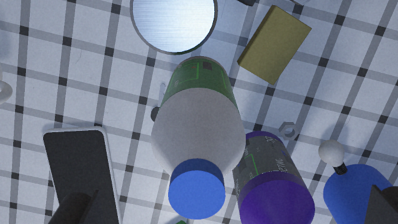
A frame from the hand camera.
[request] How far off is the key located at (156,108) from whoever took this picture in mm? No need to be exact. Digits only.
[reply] 376
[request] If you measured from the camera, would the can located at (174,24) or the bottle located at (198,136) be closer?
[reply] bottle
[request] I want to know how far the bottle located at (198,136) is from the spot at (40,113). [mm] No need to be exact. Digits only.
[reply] 265
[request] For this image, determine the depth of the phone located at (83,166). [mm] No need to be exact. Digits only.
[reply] 398
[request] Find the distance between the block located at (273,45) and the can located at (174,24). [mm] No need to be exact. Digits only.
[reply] 103
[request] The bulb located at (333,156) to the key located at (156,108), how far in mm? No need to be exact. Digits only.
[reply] 208
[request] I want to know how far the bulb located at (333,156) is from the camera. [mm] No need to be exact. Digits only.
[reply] 367
